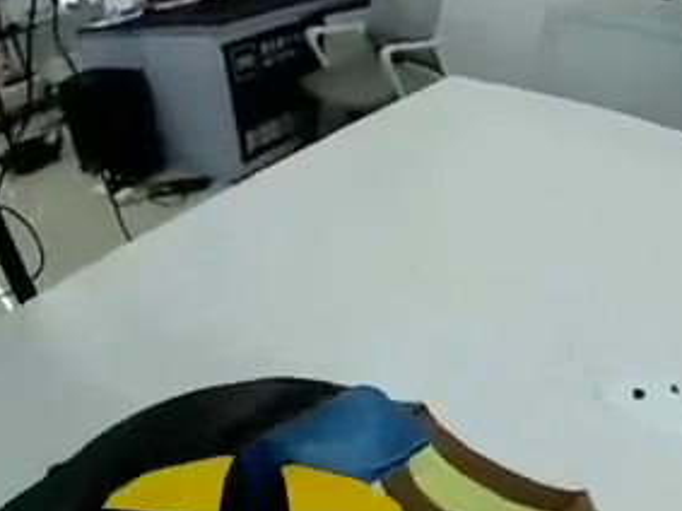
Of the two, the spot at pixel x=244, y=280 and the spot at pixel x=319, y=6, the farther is the spot at pixel x=319, y=6.
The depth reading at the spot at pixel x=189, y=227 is 524 mm.
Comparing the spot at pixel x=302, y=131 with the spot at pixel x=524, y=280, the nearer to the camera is the spot at pixel x=524, y=280.
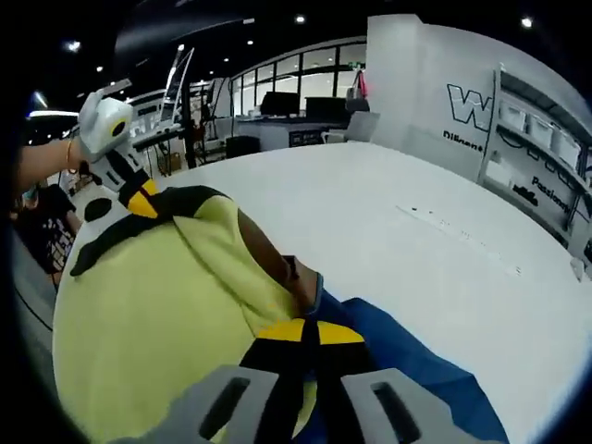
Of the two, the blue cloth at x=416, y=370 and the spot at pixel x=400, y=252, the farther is the spot at pixel x=400, y=252.
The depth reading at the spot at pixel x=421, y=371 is 87 mm.
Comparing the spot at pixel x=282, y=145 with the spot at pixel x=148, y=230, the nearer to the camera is the spot at pixel x=148, y=230.
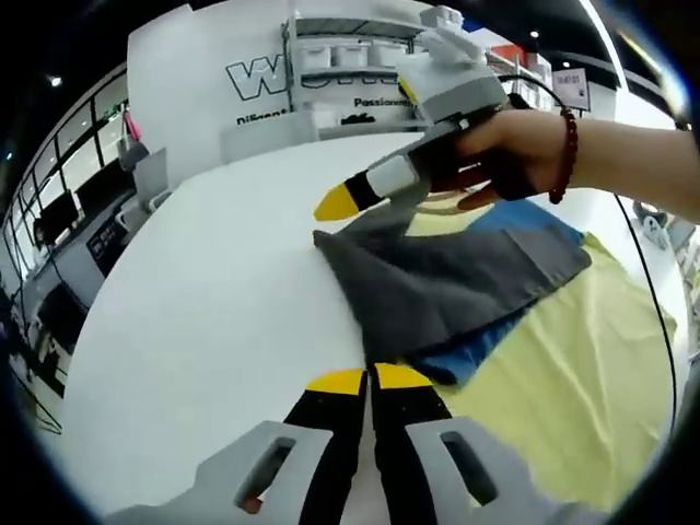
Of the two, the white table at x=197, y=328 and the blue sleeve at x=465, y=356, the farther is the white table.
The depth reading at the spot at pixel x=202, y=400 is 109 mm.
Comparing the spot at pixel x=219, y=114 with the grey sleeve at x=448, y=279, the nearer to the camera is the grey sleeve at x=448, y=279.
